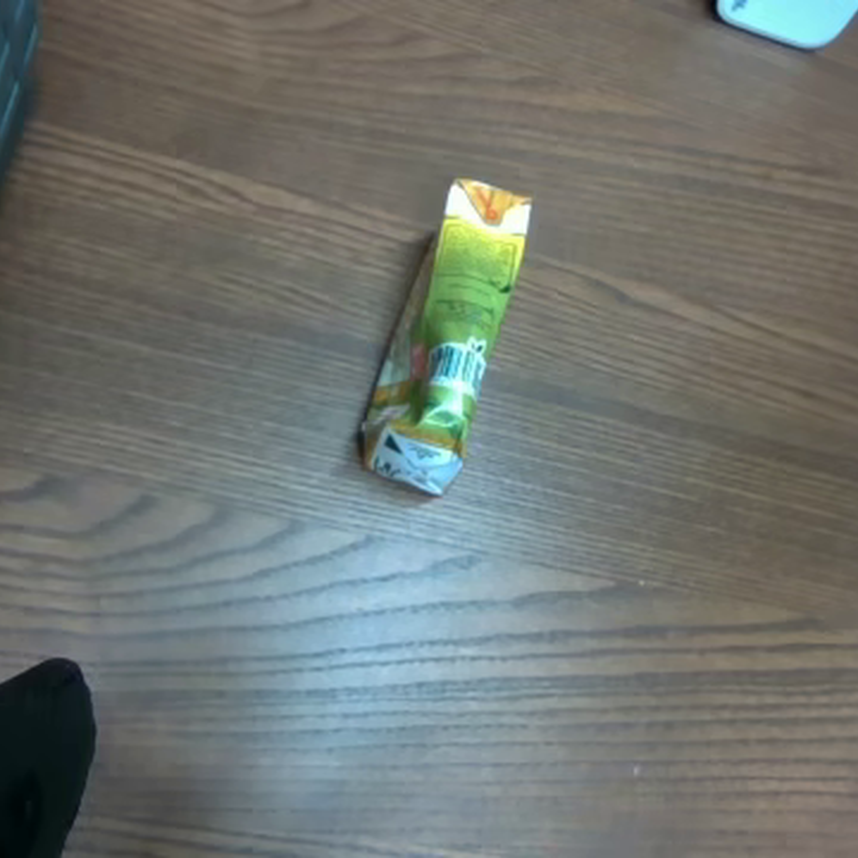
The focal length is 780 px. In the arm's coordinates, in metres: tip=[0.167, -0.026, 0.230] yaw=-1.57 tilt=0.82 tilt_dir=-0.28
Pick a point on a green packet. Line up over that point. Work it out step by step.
Green packet: pixel (420, 415)
Spot straight below the gripper: (307, 691)
Error right in the picture ≈ 0.031 m
Error up in the picture ≈ 0.105 m
Picture right, in the arm's axes = (cos(yaw), sin(yaw)) = (cos(-1.57), sin(-1.57)) = (0.001, -1.000)
Picture up, in the arm's axes = (-sin(yaw), cos(yaw)) = (1.000, 0.001)
Move = error right * picture right + error up * picture up = 0.031 * (0.001, -1.000) + 0.105 * (1.000, 0.001) = (0.105, -0.031) m
Goal = tip + move = (0.167, -0.026) + (0.105, -0.031) = (0.272, -0.057) m
Length of the move = sqrt(0.105^2 + (-0.031)^2) = 0.109 m
Lined up before moving (within 0.02 m)? 0.109 >= 0.02, so no
